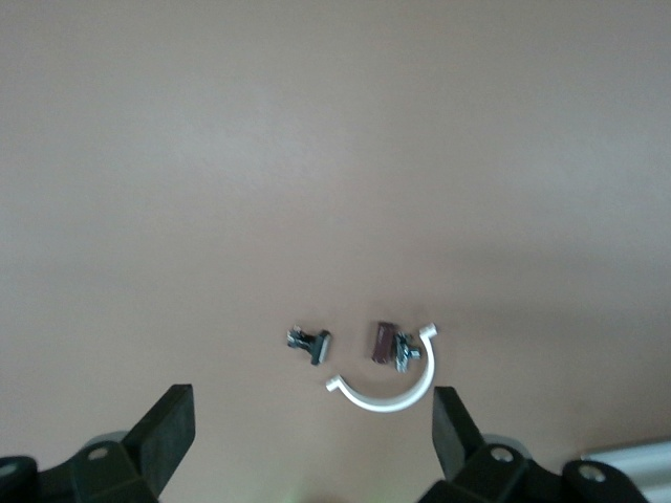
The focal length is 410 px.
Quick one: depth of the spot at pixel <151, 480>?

4.9 in

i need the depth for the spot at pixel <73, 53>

24.4 in

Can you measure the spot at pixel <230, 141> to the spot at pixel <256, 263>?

7.6 in

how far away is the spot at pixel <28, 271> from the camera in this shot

26.9 in

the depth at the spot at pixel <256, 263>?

25.5 in

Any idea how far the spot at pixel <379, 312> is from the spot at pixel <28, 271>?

23.4 in

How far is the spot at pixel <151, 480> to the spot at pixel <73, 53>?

28.2 in

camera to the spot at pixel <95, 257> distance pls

26.3 in

